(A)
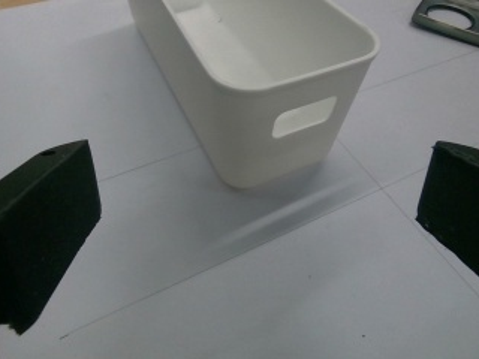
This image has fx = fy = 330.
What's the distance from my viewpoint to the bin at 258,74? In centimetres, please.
30.2cm.
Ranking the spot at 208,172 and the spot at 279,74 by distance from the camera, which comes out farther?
The spot at 279,74.
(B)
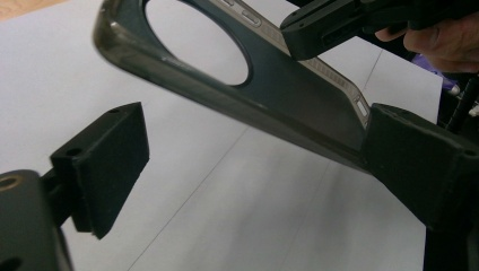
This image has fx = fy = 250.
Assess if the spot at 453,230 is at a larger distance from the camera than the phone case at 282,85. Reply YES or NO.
NO.
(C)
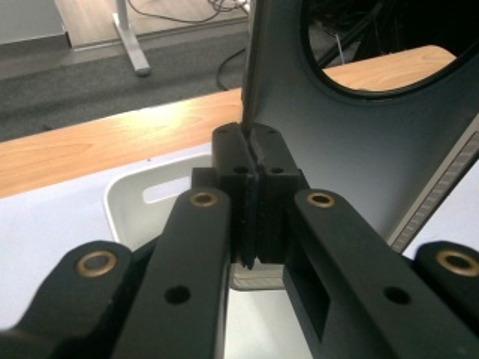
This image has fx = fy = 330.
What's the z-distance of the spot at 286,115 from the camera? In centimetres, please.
12.9cm.
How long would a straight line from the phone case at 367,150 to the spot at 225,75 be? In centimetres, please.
146.2cm.
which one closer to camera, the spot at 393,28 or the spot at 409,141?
The spot at 409,141.
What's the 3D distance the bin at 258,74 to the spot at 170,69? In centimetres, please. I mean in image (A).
8.5cm.
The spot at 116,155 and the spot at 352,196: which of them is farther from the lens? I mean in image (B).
The spot at 352,196.
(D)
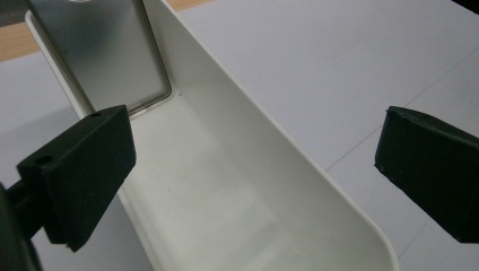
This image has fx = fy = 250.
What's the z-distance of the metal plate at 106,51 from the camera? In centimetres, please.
21.5cm.
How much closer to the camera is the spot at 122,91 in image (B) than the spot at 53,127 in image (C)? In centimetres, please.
93.7cm.
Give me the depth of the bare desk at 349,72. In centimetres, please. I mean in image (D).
32.7cm.
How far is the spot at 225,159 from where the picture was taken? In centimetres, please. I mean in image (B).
23.7cm.
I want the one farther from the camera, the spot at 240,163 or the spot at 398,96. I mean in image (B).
The spot at 398,96.
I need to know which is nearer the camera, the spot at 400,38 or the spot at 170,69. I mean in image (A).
The spot at 170,69.
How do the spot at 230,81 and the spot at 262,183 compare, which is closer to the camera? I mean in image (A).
The spot at 262,183.
